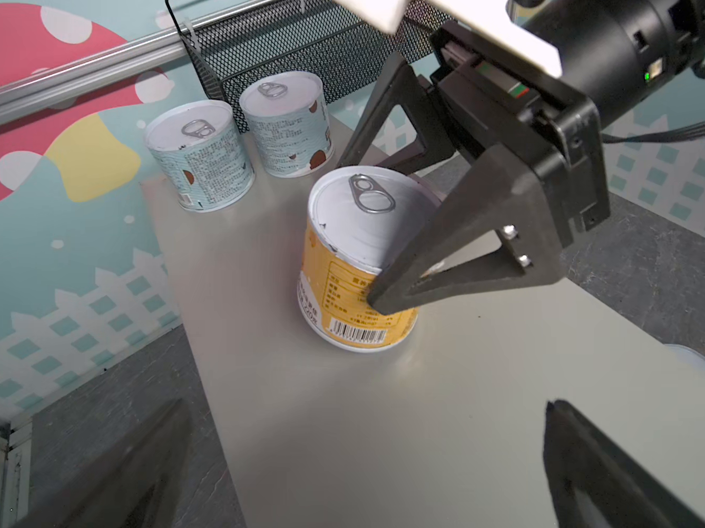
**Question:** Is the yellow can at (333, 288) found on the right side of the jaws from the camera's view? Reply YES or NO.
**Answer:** NO.

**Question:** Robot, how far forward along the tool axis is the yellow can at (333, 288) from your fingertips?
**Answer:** 73 mm.

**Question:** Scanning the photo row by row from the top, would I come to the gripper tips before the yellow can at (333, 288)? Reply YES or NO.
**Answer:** NO.

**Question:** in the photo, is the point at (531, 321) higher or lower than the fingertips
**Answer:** Higher.

